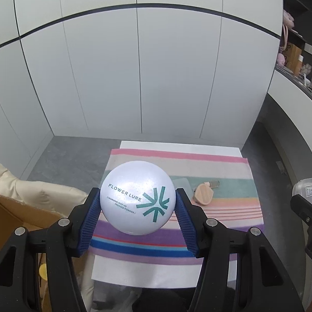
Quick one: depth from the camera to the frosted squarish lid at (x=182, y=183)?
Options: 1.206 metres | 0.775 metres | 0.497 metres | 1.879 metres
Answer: 0.497 metres
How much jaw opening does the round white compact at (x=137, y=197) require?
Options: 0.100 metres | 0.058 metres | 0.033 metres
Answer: 0.058 metres
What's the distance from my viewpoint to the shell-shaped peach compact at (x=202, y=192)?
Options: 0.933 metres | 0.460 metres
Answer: 0.460 metres
